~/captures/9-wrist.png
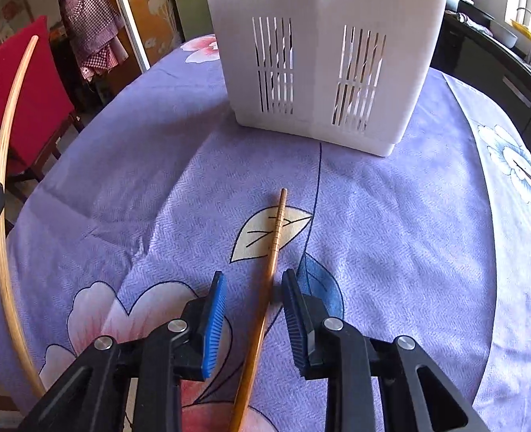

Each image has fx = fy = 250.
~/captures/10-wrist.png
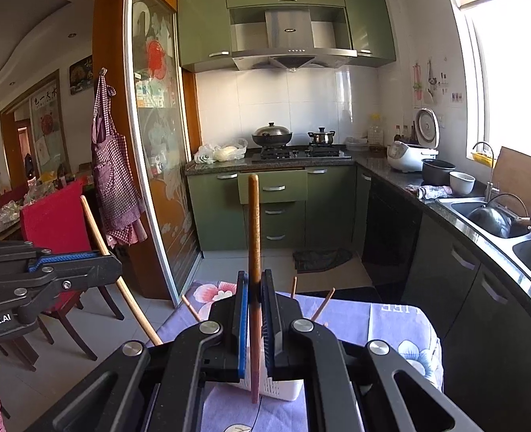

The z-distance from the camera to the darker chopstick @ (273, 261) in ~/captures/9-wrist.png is 13.1 centimetres.
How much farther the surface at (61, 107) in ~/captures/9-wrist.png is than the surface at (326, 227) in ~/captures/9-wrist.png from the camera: 64.7 centimetres.
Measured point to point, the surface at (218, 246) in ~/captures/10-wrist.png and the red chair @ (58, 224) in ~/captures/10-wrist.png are 130.9 centimetres apart.
